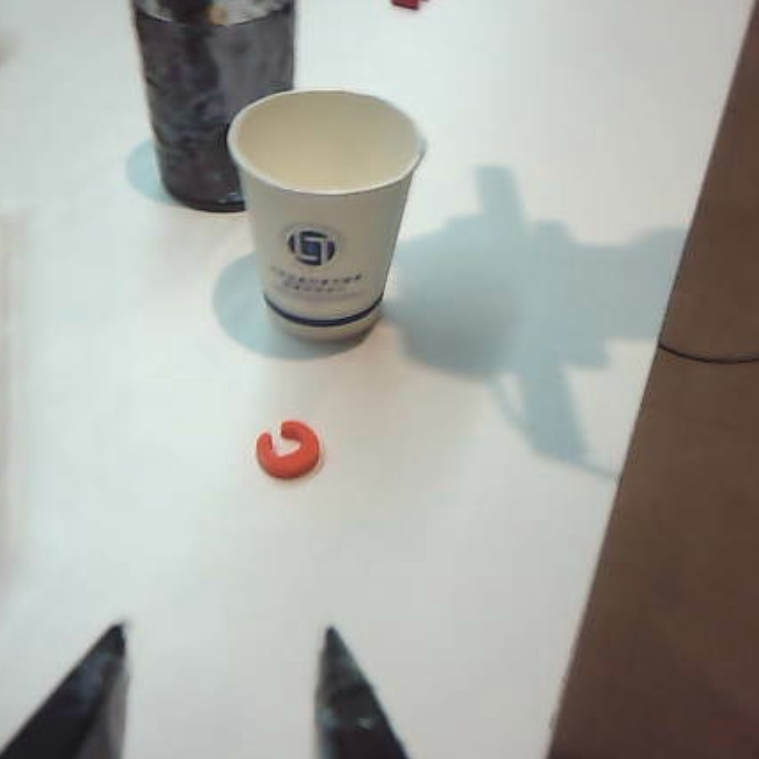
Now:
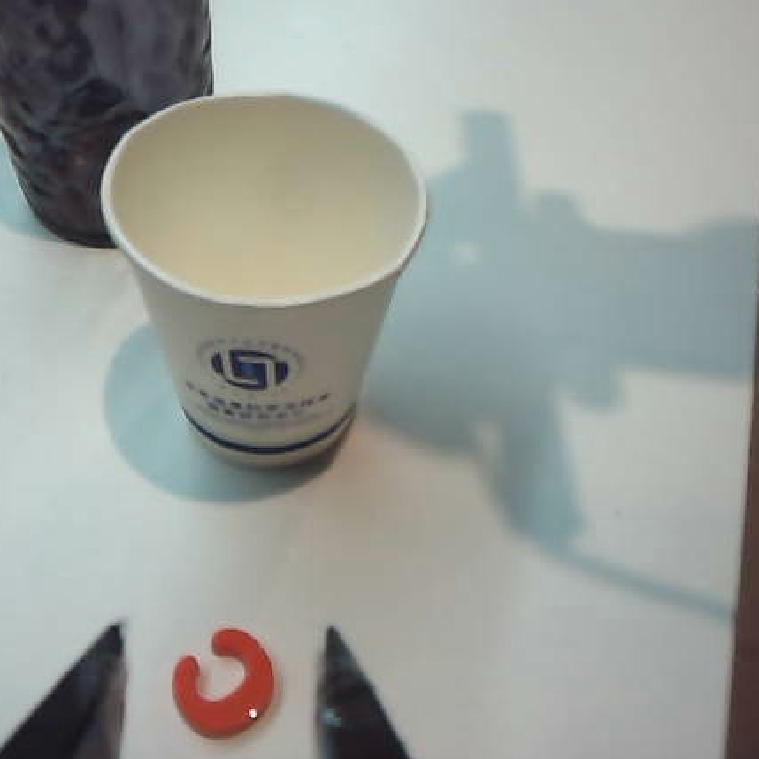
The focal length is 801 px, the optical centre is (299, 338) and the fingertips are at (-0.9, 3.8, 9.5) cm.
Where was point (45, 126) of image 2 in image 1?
[183, 122]
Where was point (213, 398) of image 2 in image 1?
[287, 276]
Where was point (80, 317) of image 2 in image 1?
[196, 253]
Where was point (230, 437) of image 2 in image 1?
[296, 311]
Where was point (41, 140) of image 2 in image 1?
[180, 132]
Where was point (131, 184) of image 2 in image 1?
[247, 134]
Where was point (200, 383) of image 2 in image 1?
[280, 264]
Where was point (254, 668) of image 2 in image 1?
[307, 444]
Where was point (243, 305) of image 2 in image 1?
[309, 193]
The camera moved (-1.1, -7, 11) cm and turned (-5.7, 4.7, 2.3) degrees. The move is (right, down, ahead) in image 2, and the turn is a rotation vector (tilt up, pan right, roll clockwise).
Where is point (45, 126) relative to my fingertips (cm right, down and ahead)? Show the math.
In image 1: (183, 122)
Lens distortion: small
Corrected for the turn = (183, 122) rotated by (5.7, -4.7, -2.3) degrees = (99, 36)
Disparity in y = 36 - 126 = -90 px
Pixels from centre = 36 - 338 = -302 px
Depth = (focal length * move down - pixels from centre * move ahead) / disparity = (801 * (-7) - (-302) * 11) / (-90) = (-5607 - (-3322)) / (-90) = -2285 / (-90) = 25.4 cm
Right of the camera = (x - centre x) * depth / focal length = (45 - 299) * 25.4 / 801 = -8.1 cm
Down from the camera = (y - centre y) * depth / focal length = (126 - 338) * 25.4 / 801 = -6.7 cm
From the fingertips = (right, down, depth) - fingertips = (-8.1, -6.7, 25.4) - (-0.9, 3.8, 9.5) = (-7.2, -10.5, 15.9) cm
If I closed now, would that point be between the fingertips? no
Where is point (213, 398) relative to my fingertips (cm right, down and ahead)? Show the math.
In image 1: (287, 276)
Lens distortion: small
Corrected for the turn = (287, 276) rotated by (5.7, -4.7, -2.3) degrees = (216, 196)
Disparity in y = 196 - 398 = -202 px
Pixels from centre = 196 - 338 = -142 px
Depth = (focal length * move down - pixels from centre * move ahead) / disparity = (801 * (-7) - (-142) * 11) / (-202) = (-5607 - (-1562)) / (-202) = -4045 / (-202) = 20.0 cm
Right of the camera = (x - centre x) * depth / focal length = (213 - 299) * 20.0 / 801 = -2.1 cm
Down from the camera = (y - centre y) * depth / focal length = (398 - 338) * 20.0 / 801 = 1.5 cm
From the fingertips = (right, down, depth) - fingertips = (-2.1, 1.5, 20.0) - (-0.9, 3.8, 9.5) = (-1.2, -2.3, 10.5) cm
If I closed now, would that point be between the fingertips? no
